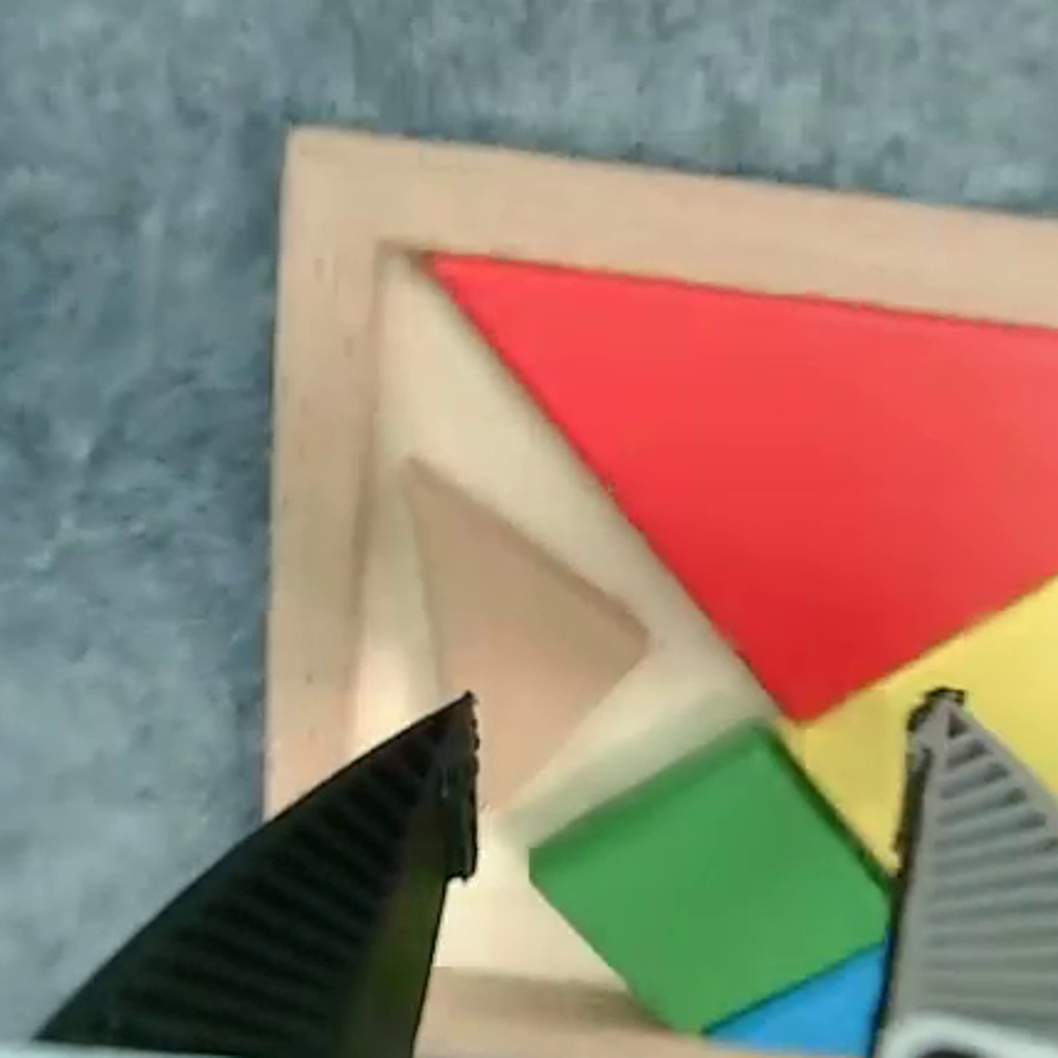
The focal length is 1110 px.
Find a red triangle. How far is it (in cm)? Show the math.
Location: (854, 483)
Edge pixels: (827, 708), (876, 308)
Span in the image = √((876 - 827)² + (708 - 308)²) = 403 px
Real span ≈ 4.6 cm
Depth = focal length · real span / span in the image = 1110 · 4.6 / 403 = 12.7 cm
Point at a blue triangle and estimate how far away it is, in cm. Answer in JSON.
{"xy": [829, 1007], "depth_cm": 14.9}
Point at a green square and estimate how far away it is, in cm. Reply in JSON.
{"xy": [713, 883], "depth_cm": 14.1}
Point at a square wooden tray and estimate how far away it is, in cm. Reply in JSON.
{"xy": [325, 473], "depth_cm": 12.1}
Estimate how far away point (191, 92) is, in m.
0.113
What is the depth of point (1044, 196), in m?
0.114
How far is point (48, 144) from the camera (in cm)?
11.6
